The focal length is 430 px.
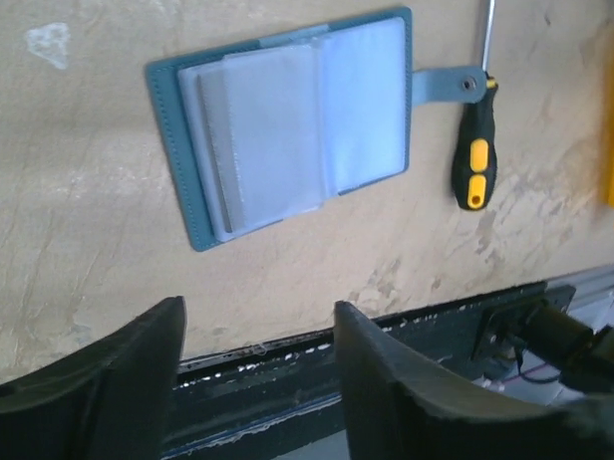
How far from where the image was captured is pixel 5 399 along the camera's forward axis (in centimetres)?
6.0

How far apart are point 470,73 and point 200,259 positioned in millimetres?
194

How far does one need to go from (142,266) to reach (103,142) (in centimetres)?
7.1

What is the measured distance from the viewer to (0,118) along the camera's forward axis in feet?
0.539

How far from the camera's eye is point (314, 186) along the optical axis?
0.831 feet

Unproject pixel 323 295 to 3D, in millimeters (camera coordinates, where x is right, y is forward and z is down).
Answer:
(12, 325, 49)

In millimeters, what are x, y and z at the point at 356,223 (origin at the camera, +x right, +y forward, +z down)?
(35, 311, -5)

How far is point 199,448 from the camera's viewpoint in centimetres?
30.7

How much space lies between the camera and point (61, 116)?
177 millimetres

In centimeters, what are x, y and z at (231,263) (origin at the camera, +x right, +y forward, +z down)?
(-4.7, 26.3, 2.1)

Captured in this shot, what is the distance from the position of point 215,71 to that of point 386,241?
0.642 ft

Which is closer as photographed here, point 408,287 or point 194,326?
point 194,326

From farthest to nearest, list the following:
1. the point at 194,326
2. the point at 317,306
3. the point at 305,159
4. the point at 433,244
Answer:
the point at 433,244, the point at 317,306, the point at 194,326, the point at 305,159

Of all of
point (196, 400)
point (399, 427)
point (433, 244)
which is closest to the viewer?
point (399, 427)

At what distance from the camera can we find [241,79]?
7.95 inches

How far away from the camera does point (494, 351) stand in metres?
0.527

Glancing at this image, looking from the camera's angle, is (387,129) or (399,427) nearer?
(399,427)

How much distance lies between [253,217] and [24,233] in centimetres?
11.2

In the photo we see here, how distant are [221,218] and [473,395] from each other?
0.177 meters

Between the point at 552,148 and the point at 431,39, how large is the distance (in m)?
0.220

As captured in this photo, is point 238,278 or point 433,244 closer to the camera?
point 238,278

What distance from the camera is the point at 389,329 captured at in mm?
390

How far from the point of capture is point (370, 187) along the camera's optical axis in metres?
0.304
